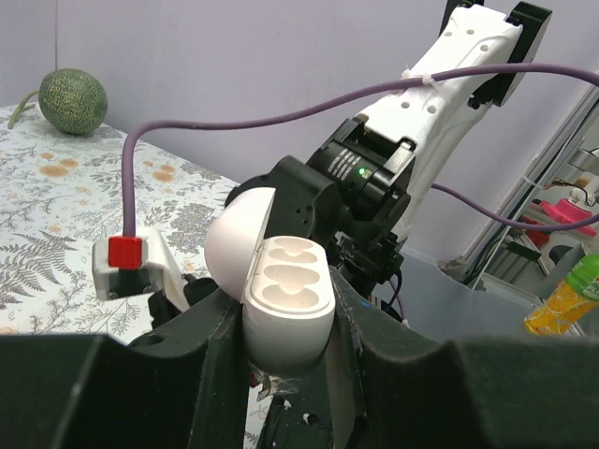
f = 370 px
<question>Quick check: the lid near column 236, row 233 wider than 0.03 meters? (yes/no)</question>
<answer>no</answer>
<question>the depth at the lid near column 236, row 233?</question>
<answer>~9.6 centimeters</answer>
